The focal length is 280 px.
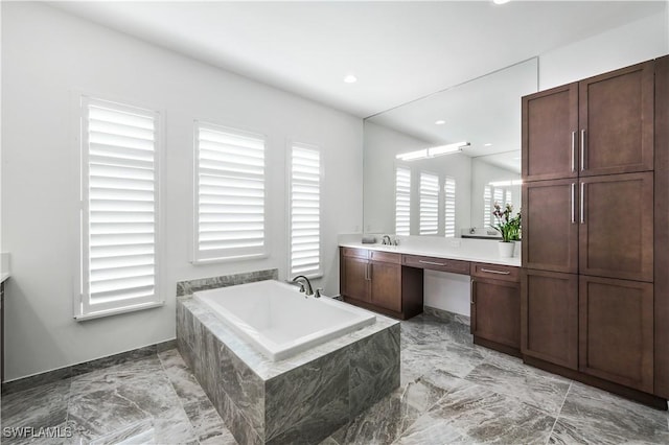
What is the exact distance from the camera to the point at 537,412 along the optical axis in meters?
1.82

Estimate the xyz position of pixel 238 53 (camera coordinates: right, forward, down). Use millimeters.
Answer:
(-918, 2686, -1620)

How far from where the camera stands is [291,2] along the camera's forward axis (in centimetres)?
205

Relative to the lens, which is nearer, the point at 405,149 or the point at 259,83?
the point at 259,83

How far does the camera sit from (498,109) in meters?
2.98

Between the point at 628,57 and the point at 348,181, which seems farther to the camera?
the point at 348,181

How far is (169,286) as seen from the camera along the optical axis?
2639 millimetres

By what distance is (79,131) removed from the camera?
2199 millimetres

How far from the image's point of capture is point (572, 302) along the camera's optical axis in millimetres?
2146

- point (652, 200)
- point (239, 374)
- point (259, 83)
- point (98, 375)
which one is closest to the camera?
point (239, 374)

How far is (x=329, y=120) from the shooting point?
3.98 m

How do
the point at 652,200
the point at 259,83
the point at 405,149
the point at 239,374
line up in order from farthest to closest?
the point at 405,149 → the point at 259,83 → the point at 652,200 → the point at 239,374

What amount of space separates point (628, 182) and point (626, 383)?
1.39 metres

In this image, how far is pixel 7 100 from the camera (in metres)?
1.97

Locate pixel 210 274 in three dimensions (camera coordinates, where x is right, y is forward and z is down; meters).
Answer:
(-1.28, 2.90, 0.54)

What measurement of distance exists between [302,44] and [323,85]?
2.65 feet

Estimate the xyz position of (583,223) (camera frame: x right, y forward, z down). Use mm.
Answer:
(1867, 2096, 4)

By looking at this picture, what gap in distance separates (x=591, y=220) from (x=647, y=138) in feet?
2.00

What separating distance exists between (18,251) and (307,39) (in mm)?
2762

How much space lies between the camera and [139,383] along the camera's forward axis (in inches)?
83.5

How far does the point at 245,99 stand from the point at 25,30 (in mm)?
1653

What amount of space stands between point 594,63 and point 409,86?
64.3 inches

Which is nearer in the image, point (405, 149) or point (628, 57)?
point (628, 57)
